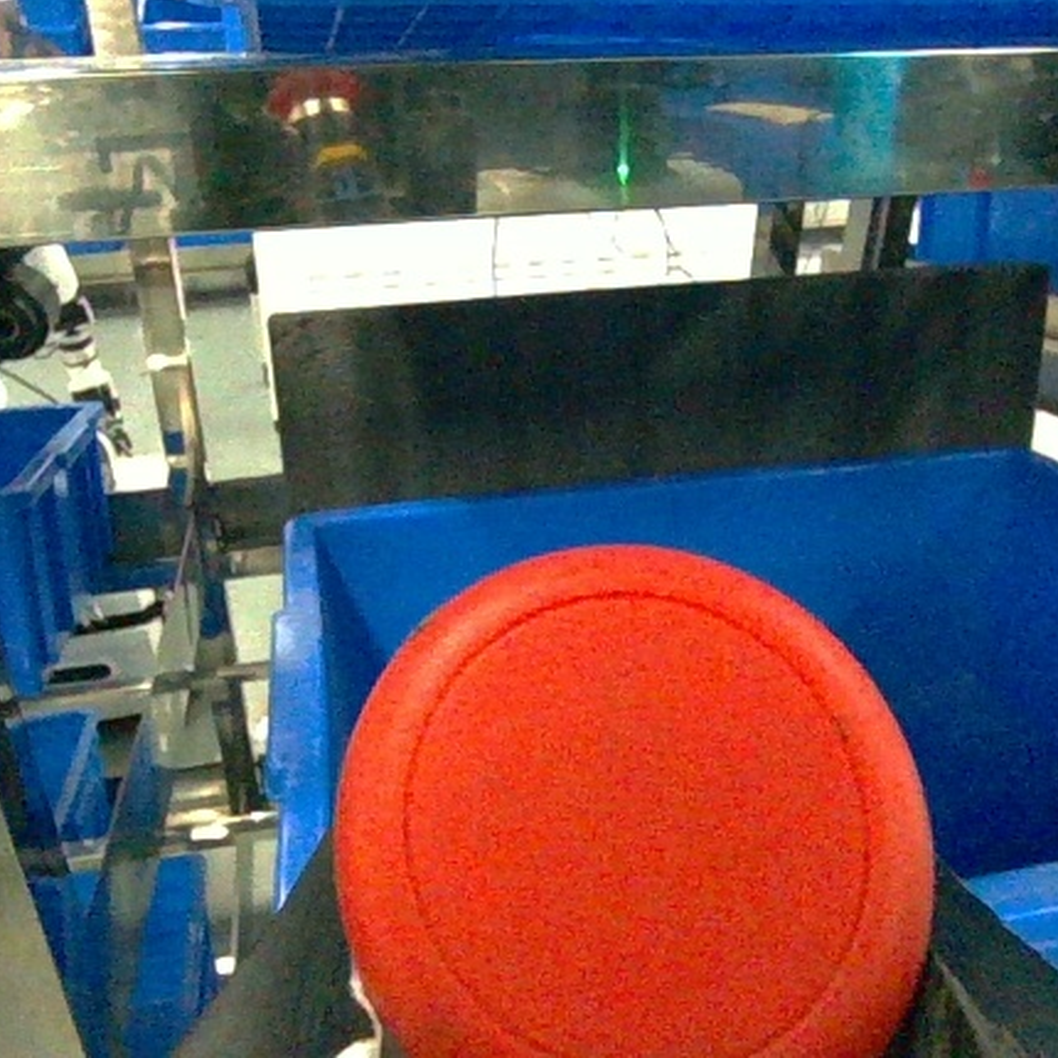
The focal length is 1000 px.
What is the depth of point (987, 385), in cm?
62.5
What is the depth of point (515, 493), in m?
0.572
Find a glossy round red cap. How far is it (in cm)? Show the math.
Location: (633, 830)
Edges: (340, 802), (921, 802)
Apparent size = 921 - 340 = 581 px
Physical size: about 3.9 cm
Depth = focal length * physical size / apparent size = 1000 * 3.9 / 581 = 6.7 cm
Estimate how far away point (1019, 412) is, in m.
0.636
